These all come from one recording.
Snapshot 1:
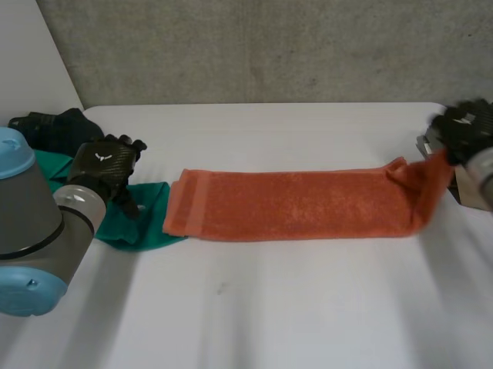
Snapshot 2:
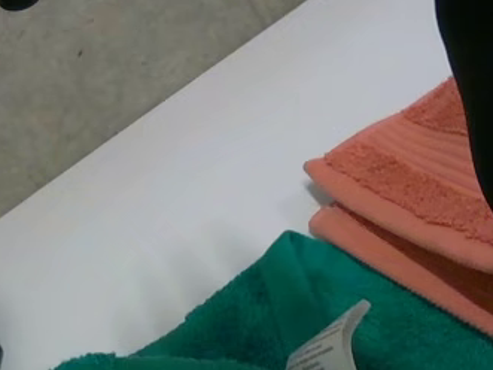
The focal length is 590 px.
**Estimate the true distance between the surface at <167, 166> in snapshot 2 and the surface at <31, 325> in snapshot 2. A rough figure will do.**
Around 0.18 m.

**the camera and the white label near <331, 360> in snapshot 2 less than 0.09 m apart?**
no

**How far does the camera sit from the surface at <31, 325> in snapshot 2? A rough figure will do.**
It's about 0.41 m away.

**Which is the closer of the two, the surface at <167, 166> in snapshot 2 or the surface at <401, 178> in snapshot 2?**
The closer one is the surface at <401, 178> in snapshot 2.

